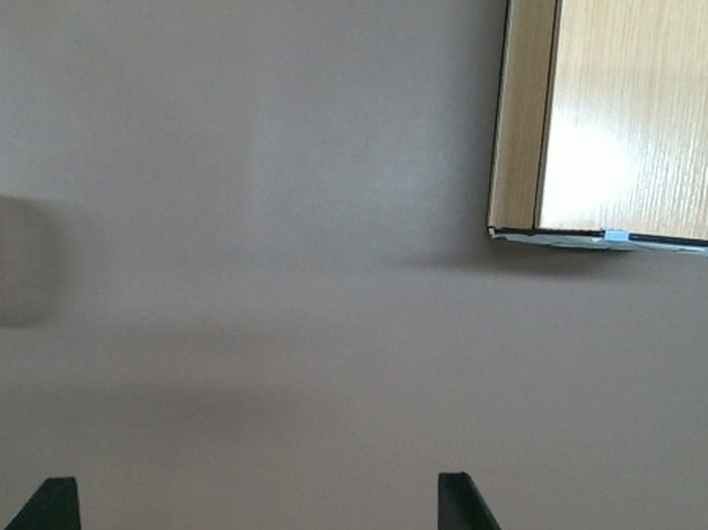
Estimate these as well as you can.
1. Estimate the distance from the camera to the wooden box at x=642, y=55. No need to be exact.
Depth: 49 cm.
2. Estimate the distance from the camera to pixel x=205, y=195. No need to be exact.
Depth: 63 cm.
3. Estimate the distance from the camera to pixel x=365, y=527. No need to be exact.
Depth: 67 cm.
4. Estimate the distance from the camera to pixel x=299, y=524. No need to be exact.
Depth: 67 cm.
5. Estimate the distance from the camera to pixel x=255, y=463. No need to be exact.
Depth: 66 cm.
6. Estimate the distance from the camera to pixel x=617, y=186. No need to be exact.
Depth: 49 cm.
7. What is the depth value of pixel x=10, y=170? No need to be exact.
I'd estimate 62 cm.
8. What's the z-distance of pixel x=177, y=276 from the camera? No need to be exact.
Close to 64 cm.
